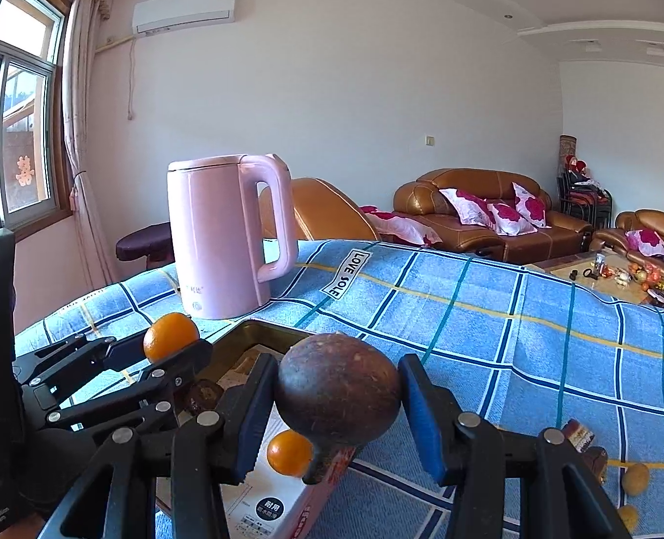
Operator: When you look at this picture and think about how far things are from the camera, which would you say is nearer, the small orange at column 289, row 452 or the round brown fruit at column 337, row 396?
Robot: round brown fruit
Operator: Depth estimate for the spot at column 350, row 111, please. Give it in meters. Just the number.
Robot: 2.199
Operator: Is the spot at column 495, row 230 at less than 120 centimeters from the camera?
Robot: No
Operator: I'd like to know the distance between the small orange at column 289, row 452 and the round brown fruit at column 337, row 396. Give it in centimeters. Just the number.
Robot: 11.5
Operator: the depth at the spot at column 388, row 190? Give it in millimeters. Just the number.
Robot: 2515
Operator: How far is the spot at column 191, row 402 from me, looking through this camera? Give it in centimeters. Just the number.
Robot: 20.7
